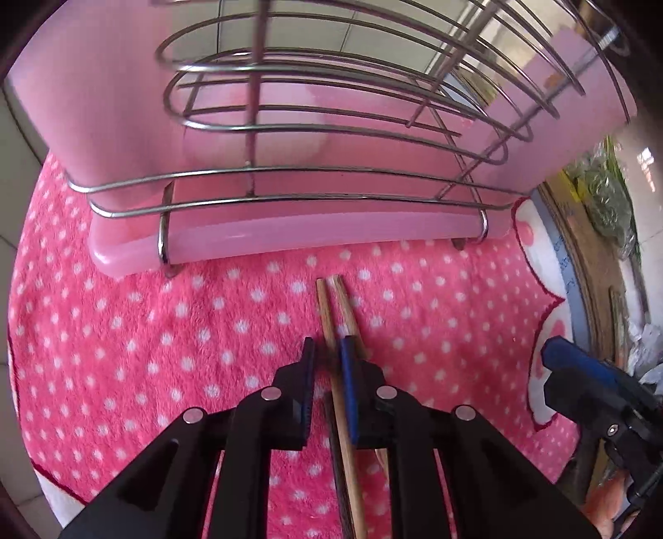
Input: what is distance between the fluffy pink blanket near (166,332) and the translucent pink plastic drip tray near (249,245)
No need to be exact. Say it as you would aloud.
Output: Six centimetres
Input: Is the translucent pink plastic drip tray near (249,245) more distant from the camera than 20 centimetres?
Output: No
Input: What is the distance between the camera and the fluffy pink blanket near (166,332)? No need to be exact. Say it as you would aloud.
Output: Eleven centimetres
